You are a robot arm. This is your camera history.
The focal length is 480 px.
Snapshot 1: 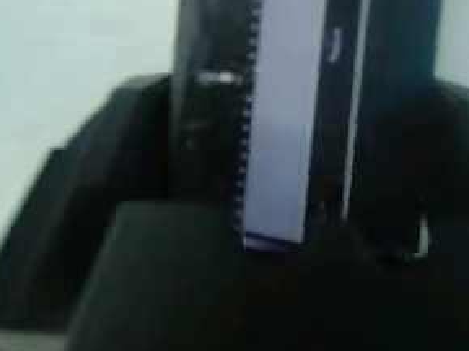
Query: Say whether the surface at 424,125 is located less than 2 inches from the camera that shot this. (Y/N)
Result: N.
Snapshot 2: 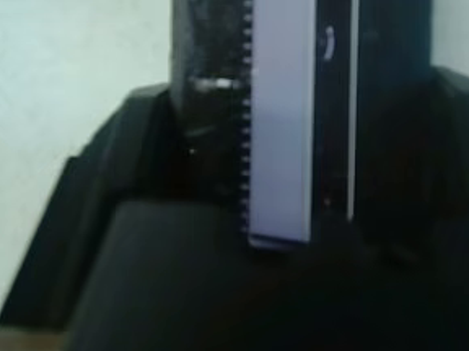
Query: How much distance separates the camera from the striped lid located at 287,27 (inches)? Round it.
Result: ~4 inches.
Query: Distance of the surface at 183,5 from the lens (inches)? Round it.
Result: ~4 inches.
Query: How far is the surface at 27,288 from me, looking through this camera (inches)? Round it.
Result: ~3 inches.
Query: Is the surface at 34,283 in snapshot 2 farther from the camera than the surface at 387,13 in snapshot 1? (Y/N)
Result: N.
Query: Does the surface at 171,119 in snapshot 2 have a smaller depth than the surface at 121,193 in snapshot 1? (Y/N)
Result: N.
